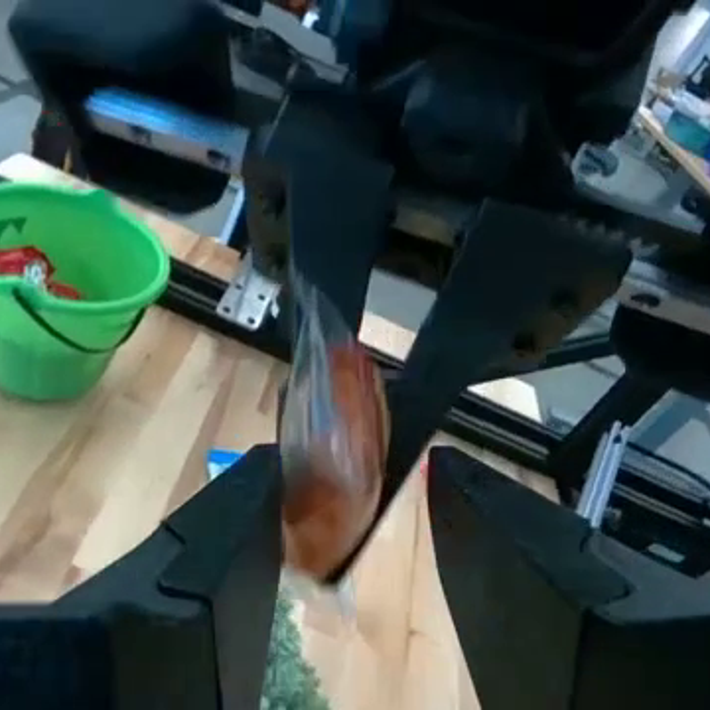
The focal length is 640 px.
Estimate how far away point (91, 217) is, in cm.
56.1
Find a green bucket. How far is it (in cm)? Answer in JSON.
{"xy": [46, 338], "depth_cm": 46.3}
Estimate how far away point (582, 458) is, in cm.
72.1
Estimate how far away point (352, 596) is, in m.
0.520
